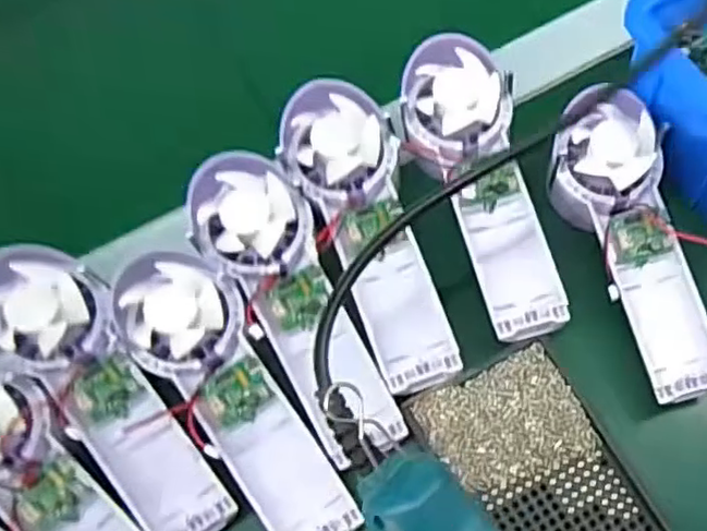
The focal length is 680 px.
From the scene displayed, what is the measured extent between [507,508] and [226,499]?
143mm

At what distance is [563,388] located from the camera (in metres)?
0.35

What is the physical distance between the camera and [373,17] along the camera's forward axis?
0.94 meters

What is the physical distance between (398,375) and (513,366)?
0.06 metres

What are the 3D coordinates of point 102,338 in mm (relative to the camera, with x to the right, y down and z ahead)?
(-128, 42, 388)

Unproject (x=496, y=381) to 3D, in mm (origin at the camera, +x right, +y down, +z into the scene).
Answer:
(77, 62, 355)

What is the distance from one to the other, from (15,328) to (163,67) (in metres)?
0.42

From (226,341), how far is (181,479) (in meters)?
0.07

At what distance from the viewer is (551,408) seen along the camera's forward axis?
0.34 metres

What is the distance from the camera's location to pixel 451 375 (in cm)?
35.4

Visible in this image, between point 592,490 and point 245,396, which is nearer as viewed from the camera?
point 592,490

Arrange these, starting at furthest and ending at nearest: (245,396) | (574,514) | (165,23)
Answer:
(165,23)
(245,396)
(574,514)

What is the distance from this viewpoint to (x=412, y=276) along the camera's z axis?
0.38 meters

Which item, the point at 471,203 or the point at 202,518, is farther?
the point at 471,203

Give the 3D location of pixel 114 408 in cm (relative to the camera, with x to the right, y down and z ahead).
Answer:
(-12.0, 7.7, 37.3)

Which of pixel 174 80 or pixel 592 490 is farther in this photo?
pixel 174 80

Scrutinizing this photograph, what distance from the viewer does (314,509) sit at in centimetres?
35.5

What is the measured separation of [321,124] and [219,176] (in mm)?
63

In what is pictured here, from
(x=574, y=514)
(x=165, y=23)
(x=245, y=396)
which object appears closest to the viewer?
(x=574, y=514)

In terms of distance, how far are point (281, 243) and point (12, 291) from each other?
0.14 meters

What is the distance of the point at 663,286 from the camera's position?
365 mm

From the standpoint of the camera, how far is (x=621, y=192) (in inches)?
14.88

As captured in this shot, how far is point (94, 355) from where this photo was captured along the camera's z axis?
0.39m
